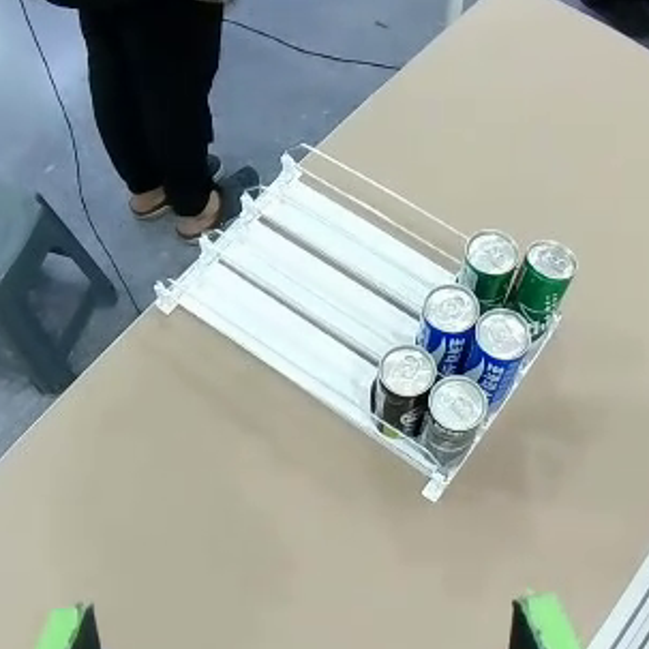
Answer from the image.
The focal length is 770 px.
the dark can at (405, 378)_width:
4.8 centimetres.
